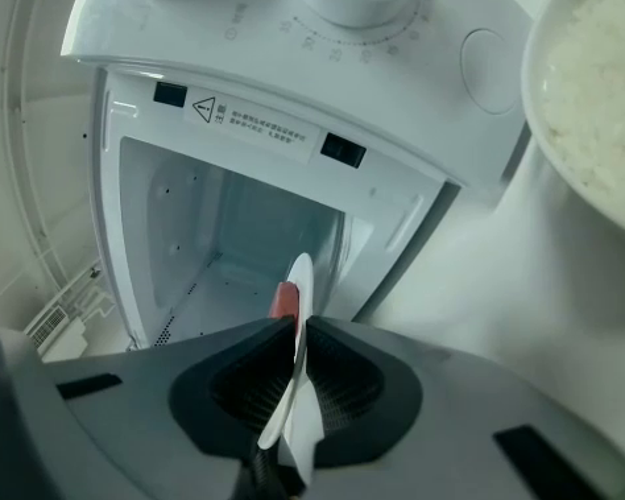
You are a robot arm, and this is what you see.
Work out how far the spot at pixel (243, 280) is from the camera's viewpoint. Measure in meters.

0.419 meters.

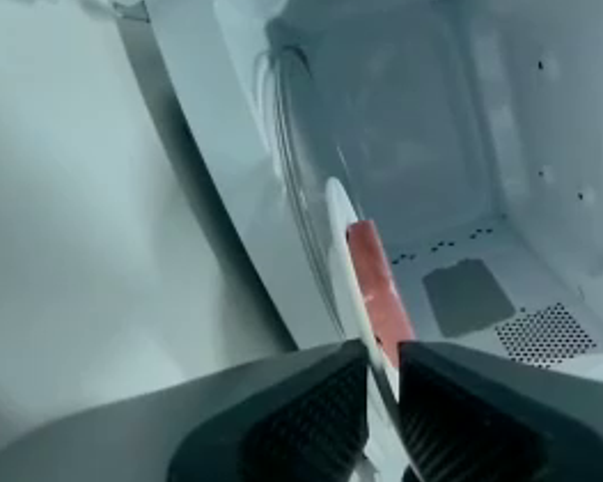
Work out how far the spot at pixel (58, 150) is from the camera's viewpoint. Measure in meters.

0.099 meters.

